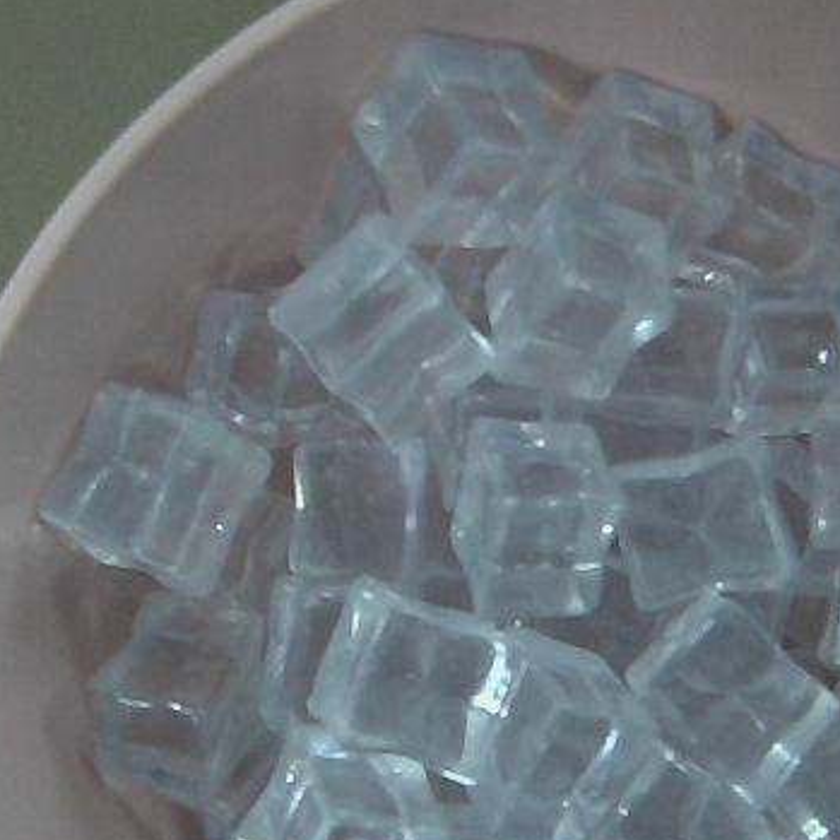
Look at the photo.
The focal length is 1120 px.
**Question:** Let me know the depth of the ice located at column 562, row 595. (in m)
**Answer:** 0.167 metres.

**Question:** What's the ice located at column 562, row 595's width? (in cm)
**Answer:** 2.4 centimetres.

